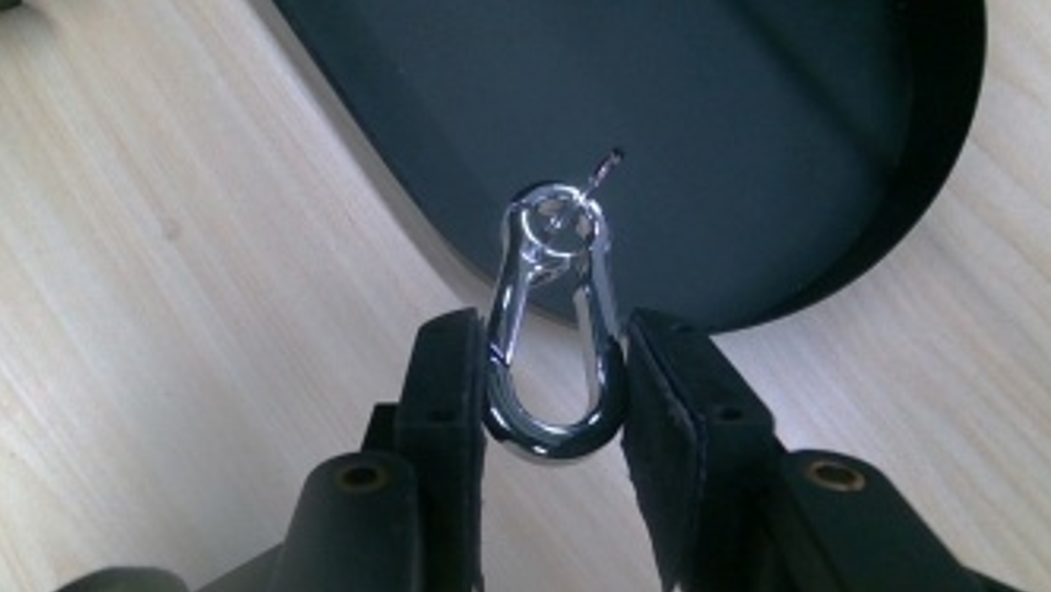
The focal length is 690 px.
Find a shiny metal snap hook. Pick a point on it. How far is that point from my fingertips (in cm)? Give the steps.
Where the fingertips would meet: at (547, 365), depth ≈ 11.2 cm
Shiny metal snap hook: at (555, 235), depth ≈ 11.1 cm
Forward = object depth - fingertip depth = 11.1 - 11.2 = -0.1 cm
Right of the fingertips ≈ 0.1 cm
Down from the fingertips ≈ -2.1 cm
Straight-line distance = sqrt(forward^2 + right^2 + down^2) = sqrt((-0.1)^2 + 0.1^2 + (-2.1)^2) = 2.1 cm
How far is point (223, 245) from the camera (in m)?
0.202
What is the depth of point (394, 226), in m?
0.201
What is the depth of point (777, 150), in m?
0.196
